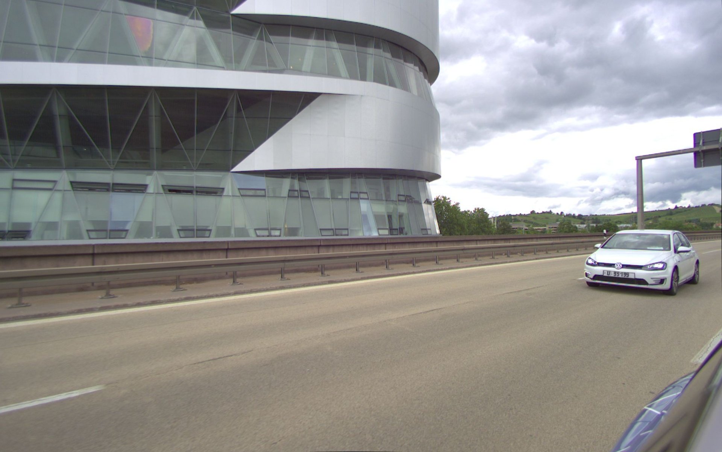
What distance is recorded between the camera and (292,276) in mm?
10404

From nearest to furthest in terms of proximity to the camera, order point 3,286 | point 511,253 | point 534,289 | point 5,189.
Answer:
point 3,286
point 534,289
point 511,253
point 5,189

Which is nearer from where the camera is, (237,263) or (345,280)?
(237,263)

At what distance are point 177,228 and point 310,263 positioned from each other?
23827 mm

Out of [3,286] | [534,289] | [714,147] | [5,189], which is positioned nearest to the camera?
[3,286]

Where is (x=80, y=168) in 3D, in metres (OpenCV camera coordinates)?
(-21.17, -3.94, 28.66)

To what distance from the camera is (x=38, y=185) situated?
27.5 meters

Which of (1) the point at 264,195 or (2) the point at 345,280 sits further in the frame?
(1) the point at 264,195

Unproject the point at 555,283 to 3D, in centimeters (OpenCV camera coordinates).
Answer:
(522, 153, 975)

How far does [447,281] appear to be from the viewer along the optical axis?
9970 millimetres

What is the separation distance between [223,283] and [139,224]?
964 inches

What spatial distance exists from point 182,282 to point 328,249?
465 centimetres

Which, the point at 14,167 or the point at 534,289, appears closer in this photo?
the point at 534,289

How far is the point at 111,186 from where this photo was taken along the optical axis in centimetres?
3512

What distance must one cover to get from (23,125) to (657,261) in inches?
1420

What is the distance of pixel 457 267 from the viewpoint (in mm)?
13271

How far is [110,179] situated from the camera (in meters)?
29.4

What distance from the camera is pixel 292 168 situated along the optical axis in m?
35.1

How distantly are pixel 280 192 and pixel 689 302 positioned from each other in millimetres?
30704

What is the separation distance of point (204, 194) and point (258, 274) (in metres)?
24.1

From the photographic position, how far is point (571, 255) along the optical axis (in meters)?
18.5

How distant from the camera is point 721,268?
512 inches

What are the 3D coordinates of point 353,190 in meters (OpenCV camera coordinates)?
(-0.28, -2.97, 37.16)
